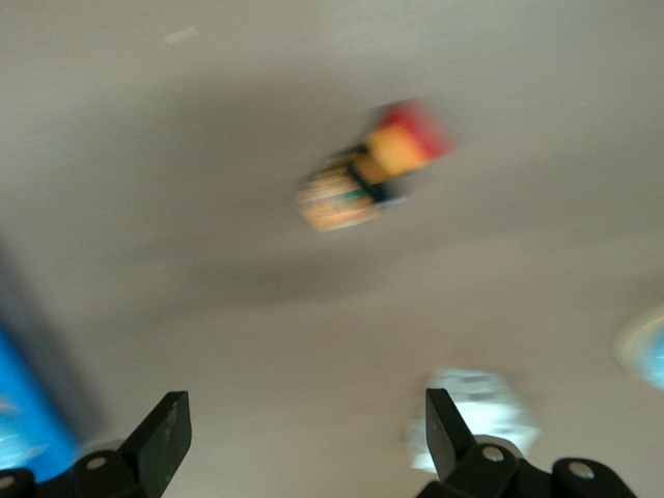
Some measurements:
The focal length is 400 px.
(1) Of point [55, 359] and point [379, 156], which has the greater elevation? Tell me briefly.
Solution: Point [379, 156] is higher.
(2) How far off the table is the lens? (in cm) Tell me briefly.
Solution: It's 24.7cm up.
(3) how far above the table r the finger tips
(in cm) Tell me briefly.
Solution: The tips are 12.4cm up.
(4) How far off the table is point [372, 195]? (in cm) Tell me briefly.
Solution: It's 2.7cm up.
